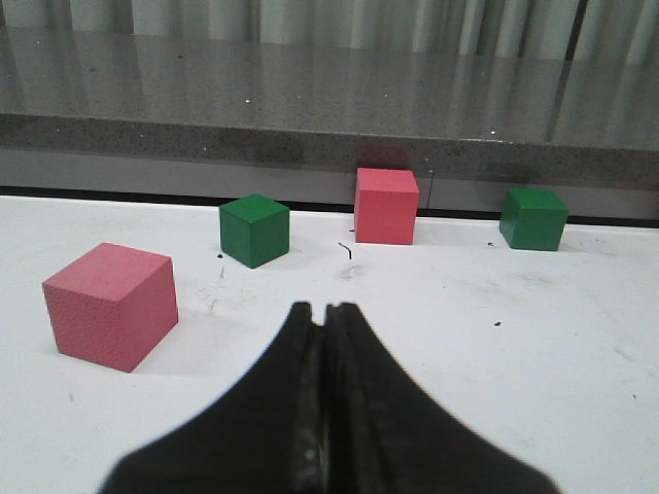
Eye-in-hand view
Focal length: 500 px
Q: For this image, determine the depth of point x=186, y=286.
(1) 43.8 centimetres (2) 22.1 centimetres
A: (1)
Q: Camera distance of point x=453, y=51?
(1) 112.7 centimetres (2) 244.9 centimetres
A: (1)
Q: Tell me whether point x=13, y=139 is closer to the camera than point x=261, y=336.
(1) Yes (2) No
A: (2)
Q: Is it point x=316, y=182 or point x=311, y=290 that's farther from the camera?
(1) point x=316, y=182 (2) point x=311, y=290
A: (1)
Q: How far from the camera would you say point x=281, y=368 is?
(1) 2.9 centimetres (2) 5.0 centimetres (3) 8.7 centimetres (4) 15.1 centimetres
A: (3)
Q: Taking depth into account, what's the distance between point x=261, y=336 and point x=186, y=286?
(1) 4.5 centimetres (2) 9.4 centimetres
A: (2)
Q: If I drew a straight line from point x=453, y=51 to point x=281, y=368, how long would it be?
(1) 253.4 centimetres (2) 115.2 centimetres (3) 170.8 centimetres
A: (2)
